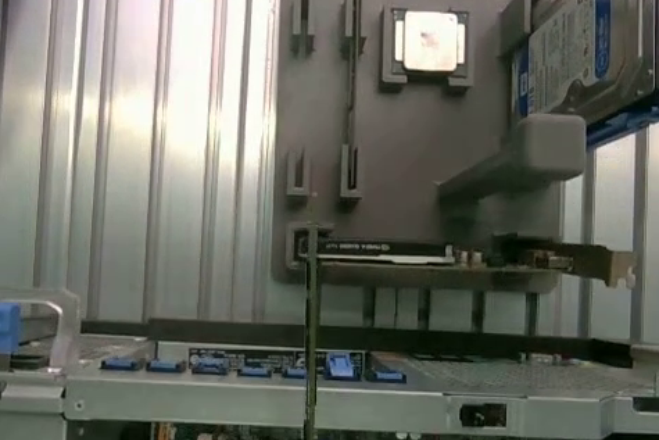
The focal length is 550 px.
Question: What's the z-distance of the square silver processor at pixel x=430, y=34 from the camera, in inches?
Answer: That's 15 inches.

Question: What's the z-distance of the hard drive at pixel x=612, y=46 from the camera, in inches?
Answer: That's 11 inches.

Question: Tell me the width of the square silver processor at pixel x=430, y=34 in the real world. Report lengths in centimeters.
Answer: I'd put it at 4 centimeters.

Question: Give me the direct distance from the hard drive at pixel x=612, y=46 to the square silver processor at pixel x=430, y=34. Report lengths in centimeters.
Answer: The distance is about 14 centimeters.

